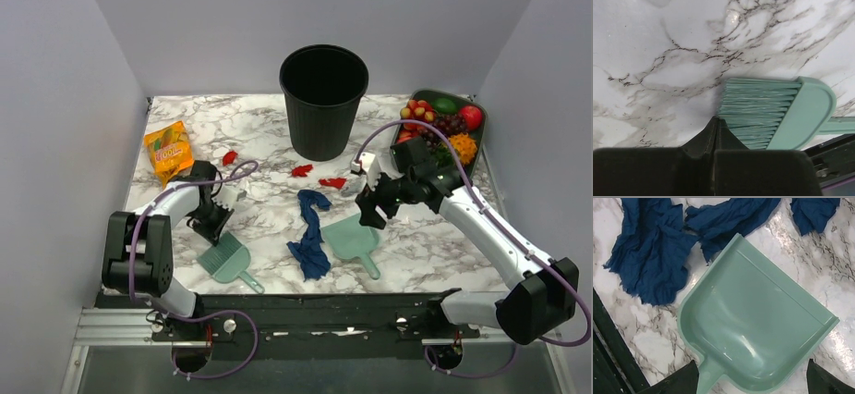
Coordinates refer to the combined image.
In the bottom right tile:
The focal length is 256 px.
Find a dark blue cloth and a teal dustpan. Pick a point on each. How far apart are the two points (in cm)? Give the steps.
Dark blue cloth: at (649, 243), depth ≈ 27.7 cm
Teal dustpan: at (754, 324), depth ≈ 29.0 cm
Offset in the image plane ≈ 14.5 cm
Depth offset = 29.0 - 27.7 = 1.3 cm
Distance = √(offset in the image plane² + depth offset²) = √(14.5² + 1.3²) = 14.6 cm
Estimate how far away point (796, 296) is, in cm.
28.2
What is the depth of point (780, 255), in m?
0.28
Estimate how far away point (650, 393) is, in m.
0.10
